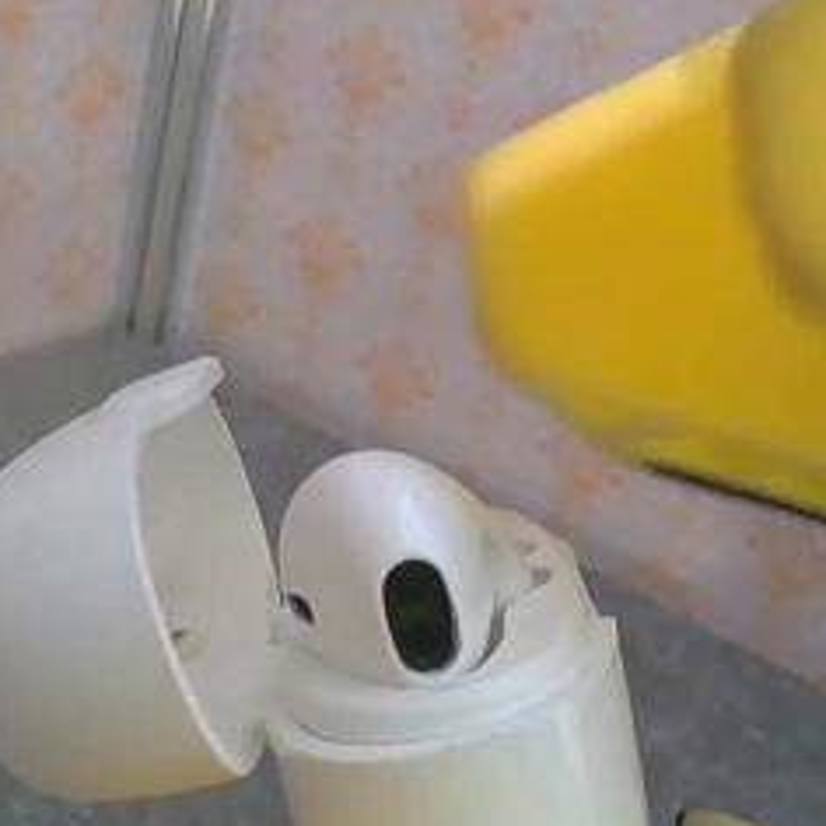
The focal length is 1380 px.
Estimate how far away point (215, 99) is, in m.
0.921
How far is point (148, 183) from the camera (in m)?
0.937
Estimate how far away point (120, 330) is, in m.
0.948
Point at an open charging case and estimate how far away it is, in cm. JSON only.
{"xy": [439, 820], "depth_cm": 7.0}
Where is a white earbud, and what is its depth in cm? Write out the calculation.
Location: (397, 568)
Edges: (284, 517), (494, 622)
Apparent span = √((494 - 284)² + (622 - 517)²) = 235 px
Real span ≈ 1.3 cm
Distance from the camera = focal length · real span / apparent span = 1380 · 1.3 / 235 = 7.6 cm
